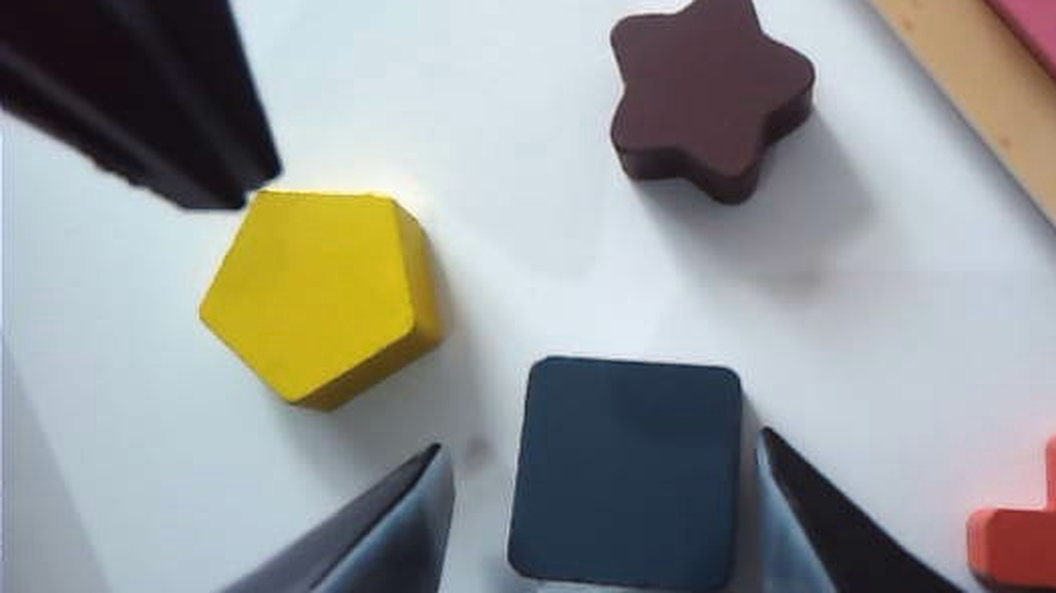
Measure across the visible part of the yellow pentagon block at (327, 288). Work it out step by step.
Real size ≈ 3.4 cm
Edge pixels: (252, 368), (403, 210)
Size in the image = √((403 - 252)² + (368 - 210)²) = 219 px
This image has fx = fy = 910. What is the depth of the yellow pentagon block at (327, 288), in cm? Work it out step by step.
Distance from the camera = focal length · real size / size in the image = 910 · 3.4 / 219 = 14.1 cm
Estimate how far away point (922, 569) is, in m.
0.080
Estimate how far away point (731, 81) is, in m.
0.144
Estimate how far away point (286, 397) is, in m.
0.143
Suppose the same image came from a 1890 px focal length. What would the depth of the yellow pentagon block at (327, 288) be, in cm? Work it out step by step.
Distance from the camera = focal length · real size / size in the image = 1890 · 3.4 / 219 = 29.3 cm
